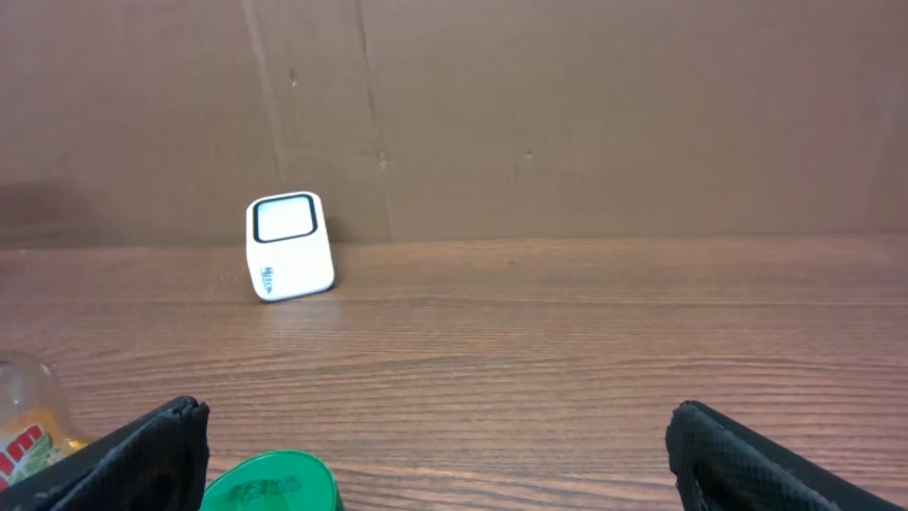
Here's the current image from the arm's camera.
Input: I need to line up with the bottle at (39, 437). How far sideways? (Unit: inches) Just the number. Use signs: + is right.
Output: -8.1
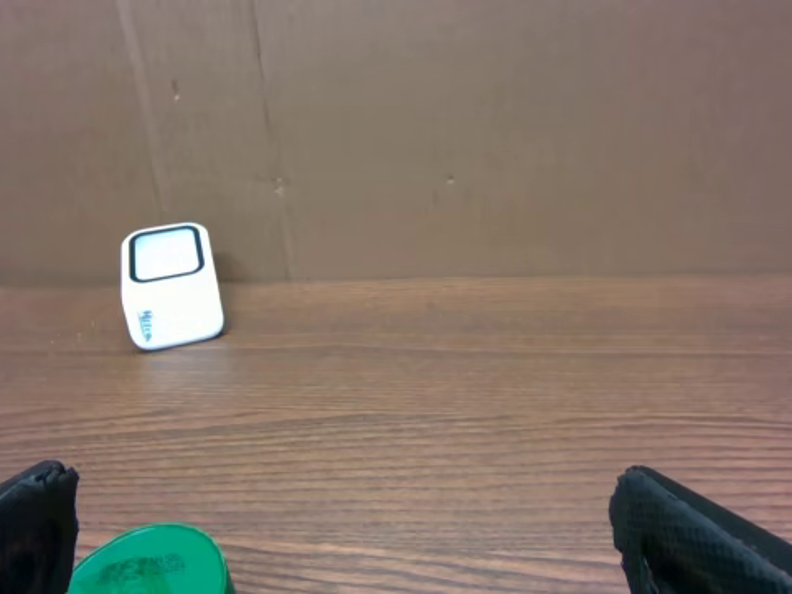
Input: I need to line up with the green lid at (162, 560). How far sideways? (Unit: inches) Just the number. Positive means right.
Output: -3.0
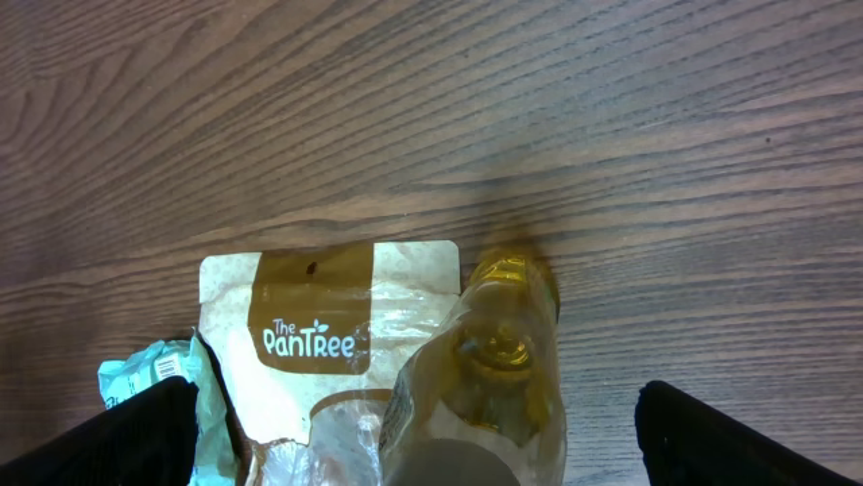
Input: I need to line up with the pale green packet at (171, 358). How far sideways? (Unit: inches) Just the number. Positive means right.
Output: -5.8
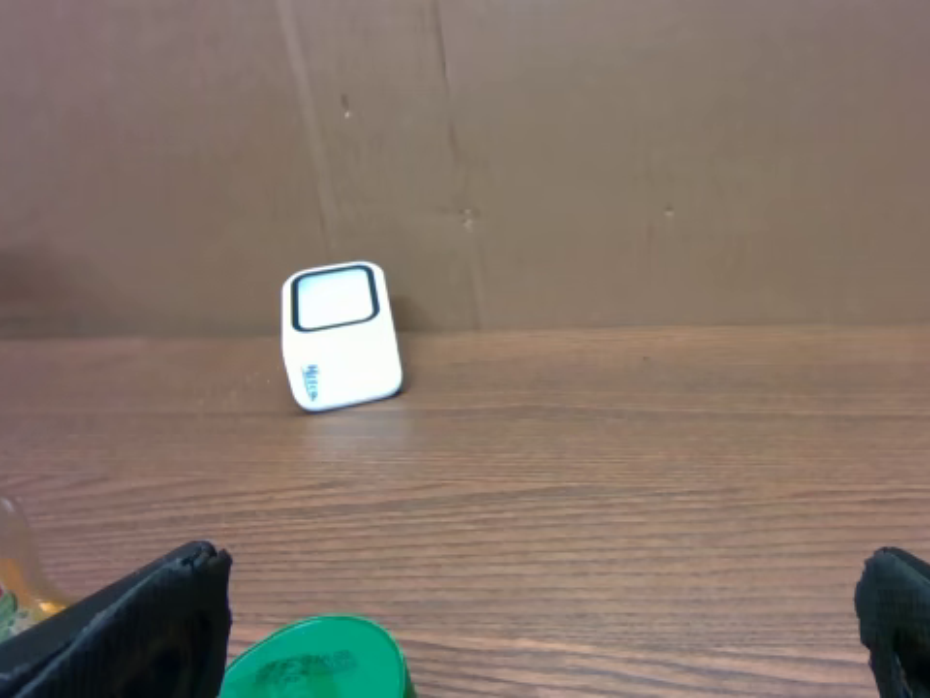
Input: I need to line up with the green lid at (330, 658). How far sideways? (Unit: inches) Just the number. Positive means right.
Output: -3.0
